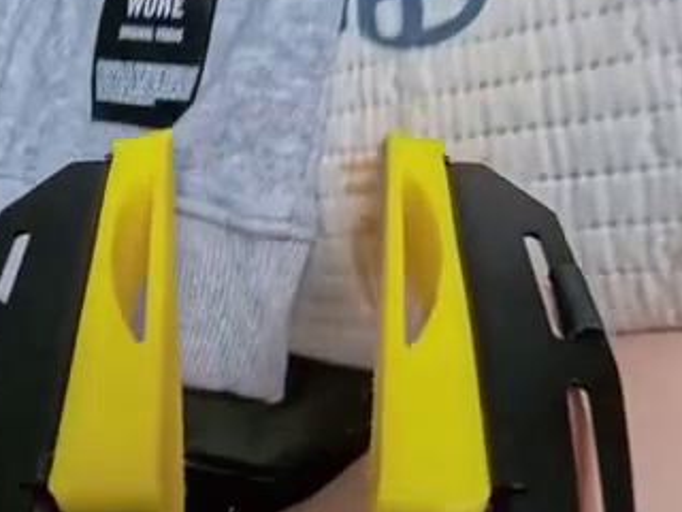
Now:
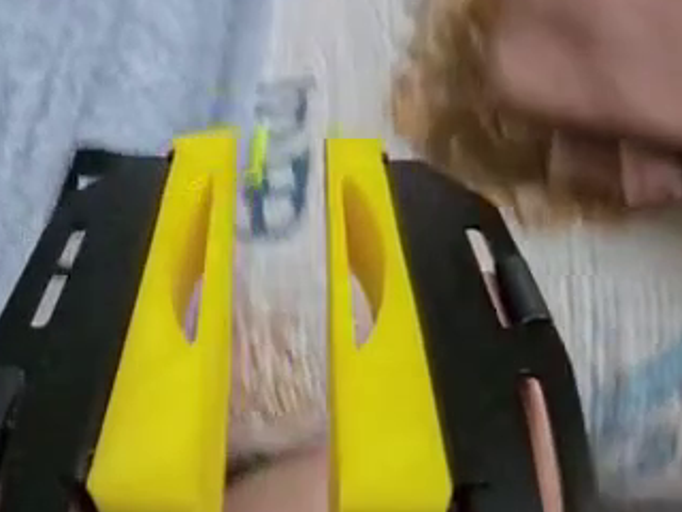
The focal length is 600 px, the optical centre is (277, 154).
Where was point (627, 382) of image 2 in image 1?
out of view
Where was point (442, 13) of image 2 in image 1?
out of view
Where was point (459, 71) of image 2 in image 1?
out of view
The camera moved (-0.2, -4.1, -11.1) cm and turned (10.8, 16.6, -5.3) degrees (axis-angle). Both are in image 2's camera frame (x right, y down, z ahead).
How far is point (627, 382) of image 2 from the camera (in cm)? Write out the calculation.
In image 1: out of view, so can't triangulate
Depth ≈ 22.7 cm
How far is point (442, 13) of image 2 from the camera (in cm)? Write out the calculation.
In image 1: out of view, so can't triangulate
Depth ≈ 32.0 cm
